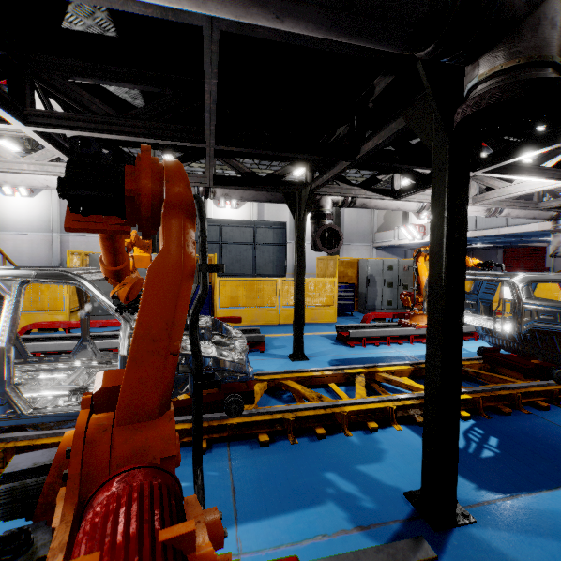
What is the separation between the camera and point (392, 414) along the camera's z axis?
370cm

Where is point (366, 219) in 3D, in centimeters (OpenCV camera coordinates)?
(865, -611, 3012)

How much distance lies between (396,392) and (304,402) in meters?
1.55

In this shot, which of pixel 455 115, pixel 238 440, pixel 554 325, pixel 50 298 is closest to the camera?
pixel 455 115

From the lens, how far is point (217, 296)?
923 cm

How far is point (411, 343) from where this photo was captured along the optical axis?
24.5ft

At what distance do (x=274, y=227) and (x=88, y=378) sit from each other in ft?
49.2

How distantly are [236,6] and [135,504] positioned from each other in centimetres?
211

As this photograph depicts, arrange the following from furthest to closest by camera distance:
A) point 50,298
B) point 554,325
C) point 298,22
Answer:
1. point 50,298
2. point 554,325
3. point 298,22

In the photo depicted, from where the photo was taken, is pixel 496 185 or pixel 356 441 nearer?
pixel 356 441

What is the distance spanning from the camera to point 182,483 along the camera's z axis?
2.67m

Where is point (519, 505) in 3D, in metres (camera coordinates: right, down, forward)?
(1.95, 1.84, 2.48)

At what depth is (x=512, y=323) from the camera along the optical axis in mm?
3930

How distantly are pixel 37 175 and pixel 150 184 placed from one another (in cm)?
558

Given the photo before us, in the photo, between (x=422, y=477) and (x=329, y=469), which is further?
(x=329, y=469)

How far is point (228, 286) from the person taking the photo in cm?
932

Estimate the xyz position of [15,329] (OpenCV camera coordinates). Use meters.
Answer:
(-2.36, 0.44, 2.68)

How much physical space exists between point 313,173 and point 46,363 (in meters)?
5.51

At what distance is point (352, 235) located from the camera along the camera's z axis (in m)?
29.9

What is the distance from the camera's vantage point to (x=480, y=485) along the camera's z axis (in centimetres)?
269

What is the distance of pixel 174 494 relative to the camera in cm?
98

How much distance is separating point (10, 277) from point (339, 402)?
363 centimetres

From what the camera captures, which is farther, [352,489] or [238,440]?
[238,440]
